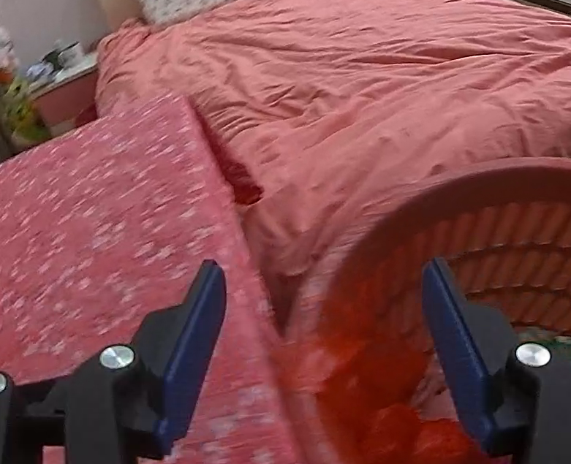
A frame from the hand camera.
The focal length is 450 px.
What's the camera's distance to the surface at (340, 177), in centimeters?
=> 74.2 centimeters
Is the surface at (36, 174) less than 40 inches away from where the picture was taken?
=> Yes
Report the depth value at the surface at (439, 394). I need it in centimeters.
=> 38.4 centimeters
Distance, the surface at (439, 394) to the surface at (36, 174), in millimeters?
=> 494 millimeters
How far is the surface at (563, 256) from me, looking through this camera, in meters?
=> 0.321 meters
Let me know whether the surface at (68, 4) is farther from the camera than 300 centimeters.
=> No
